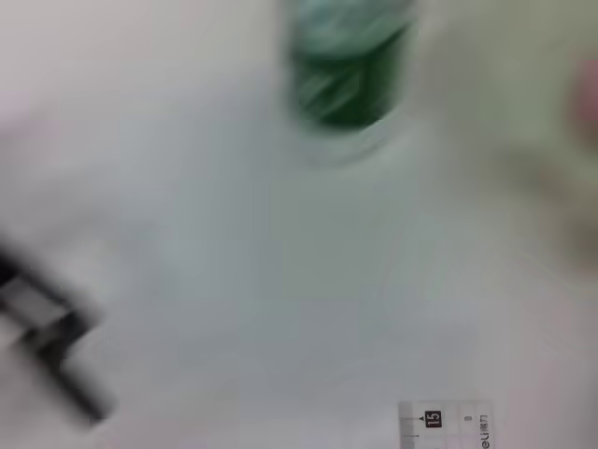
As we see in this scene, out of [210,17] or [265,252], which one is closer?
[265,252]

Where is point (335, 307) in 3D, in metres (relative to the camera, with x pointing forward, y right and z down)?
(0.260, 0.014, 0.038)

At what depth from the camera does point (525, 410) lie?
0.779ft

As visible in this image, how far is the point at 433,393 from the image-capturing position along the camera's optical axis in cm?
24.2

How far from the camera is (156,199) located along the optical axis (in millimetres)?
290

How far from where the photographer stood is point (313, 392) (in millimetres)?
245

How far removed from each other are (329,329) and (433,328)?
0.046 metres

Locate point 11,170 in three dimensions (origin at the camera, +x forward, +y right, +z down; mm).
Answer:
(304, -156, -29)

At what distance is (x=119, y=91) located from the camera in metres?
0.320

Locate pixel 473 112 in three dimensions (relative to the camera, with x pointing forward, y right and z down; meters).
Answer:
(0.299, 0.088, -0.059)

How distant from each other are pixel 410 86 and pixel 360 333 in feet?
0.455

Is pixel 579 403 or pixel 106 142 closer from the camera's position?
pixel 579 403

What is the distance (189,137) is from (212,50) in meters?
0.058

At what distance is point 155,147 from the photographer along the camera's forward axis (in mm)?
303

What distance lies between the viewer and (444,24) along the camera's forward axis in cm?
32.3

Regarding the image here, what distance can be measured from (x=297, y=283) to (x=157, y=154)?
4.14 inches

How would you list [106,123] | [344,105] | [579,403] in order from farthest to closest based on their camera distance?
[106,123] → [344,105] → [579,403]

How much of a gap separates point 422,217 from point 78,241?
0.560 feet

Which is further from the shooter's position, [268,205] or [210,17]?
[210,17]

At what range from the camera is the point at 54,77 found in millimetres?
328

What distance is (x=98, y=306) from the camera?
268 mm

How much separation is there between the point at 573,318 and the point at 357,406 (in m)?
0.103

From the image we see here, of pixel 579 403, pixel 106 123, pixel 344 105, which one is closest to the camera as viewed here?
pixel 579 403
